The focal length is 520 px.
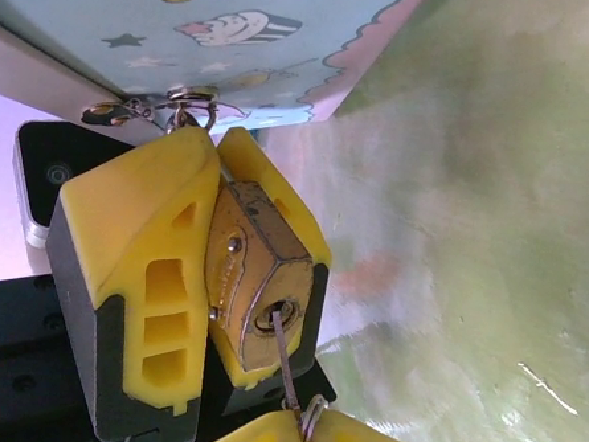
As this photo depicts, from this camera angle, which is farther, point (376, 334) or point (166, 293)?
point (376, 334)

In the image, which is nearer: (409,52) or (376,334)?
(409,52)

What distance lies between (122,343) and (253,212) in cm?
3.9

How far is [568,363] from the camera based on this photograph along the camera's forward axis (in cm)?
9.4

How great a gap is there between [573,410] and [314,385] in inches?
3.36

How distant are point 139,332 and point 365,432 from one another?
0.173 ft

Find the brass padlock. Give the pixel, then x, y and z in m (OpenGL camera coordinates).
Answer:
(256, 283), at (-0.008, -0.012, -0.102)

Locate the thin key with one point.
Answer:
(285, 363)

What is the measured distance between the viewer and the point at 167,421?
122 millimetres

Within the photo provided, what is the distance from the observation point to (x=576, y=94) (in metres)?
0.08

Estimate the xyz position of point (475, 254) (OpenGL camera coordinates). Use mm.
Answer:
(42, -8, -120)

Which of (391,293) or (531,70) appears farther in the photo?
(391,293)

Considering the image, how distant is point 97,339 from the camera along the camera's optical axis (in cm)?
10.3

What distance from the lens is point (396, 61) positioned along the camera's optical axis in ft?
0.48

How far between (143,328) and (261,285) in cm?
2.8

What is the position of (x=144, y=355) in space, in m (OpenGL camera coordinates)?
(-0.032, -0.029, -0.111)

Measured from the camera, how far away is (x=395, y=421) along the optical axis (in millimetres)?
186

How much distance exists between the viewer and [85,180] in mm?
115

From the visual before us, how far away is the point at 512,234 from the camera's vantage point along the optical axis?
0.10m
